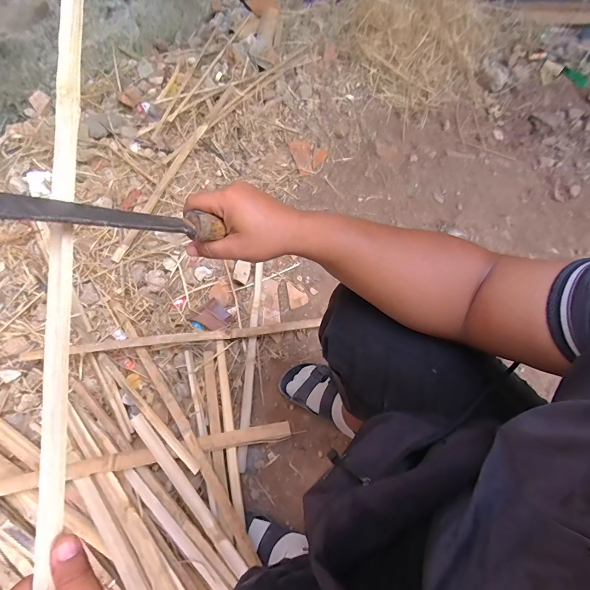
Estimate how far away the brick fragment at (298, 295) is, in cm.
90.4
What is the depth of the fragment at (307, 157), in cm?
114.4
